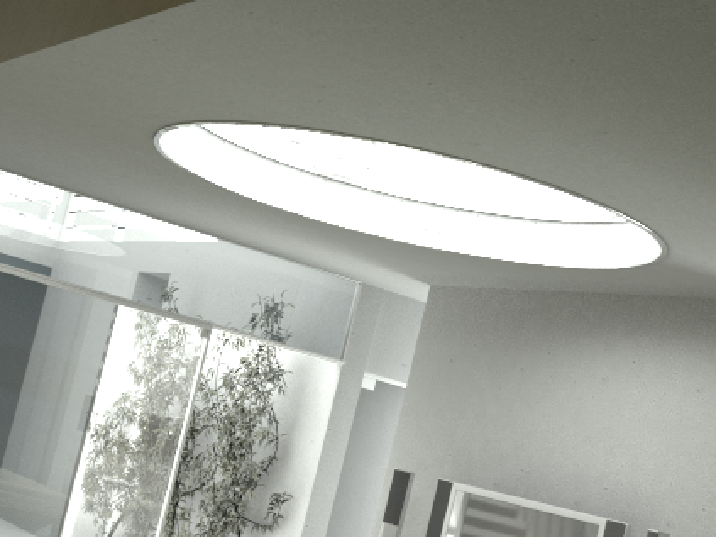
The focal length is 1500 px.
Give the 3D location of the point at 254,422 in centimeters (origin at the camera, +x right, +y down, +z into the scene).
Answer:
(-75, 111, 1081)

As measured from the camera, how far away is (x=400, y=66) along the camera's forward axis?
492 centimetres

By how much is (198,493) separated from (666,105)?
790 cm

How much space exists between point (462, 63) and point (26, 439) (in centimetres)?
555

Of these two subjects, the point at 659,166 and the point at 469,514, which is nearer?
the point at 659,166

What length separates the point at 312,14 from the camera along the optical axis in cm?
455

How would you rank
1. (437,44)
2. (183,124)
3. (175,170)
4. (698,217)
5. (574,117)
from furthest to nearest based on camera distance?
(175,170) > (183,124) > (698,217) > (574,117) > (437,44)

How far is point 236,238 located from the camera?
10.0 meters

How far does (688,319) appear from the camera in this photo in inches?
320

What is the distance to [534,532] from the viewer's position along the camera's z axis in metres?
8.29

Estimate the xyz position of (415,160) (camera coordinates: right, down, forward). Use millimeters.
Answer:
(281, -542, 7621)

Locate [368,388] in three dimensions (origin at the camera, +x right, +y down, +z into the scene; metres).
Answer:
(0.07, 0.88, 11.06)

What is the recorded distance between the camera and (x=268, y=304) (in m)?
10.4

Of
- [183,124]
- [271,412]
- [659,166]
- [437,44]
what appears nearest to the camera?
[437,44]

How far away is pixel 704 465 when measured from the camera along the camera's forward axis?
775 cm

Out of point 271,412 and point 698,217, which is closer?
point 698,217

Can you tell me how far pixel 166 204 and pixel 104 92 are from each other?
289 cm

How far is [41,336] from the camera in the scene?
9.44m

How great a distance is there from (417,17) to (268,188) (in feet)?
12.9

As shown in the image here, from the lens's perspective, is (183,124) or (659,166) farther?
(183,124)

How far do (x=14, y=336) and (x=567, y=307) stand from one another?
3.41 metres

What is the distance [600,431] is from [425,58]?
13.5 ft

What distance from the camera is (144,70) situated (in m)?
5.76
